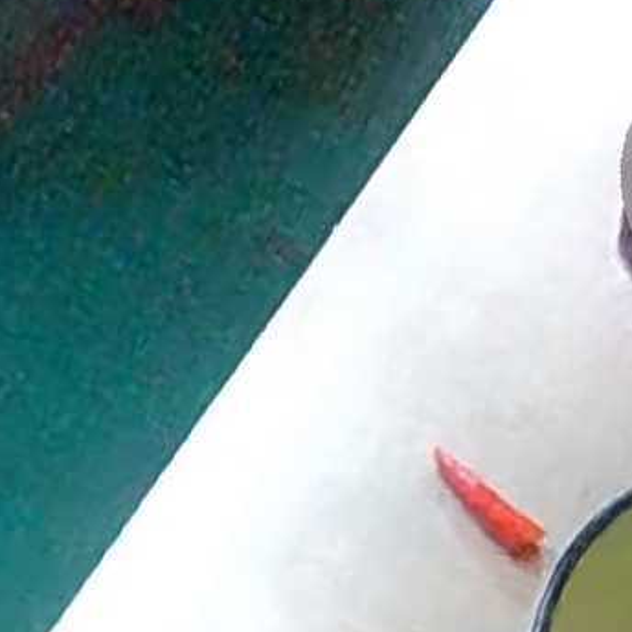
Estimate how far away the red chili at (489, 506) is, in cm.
53.7
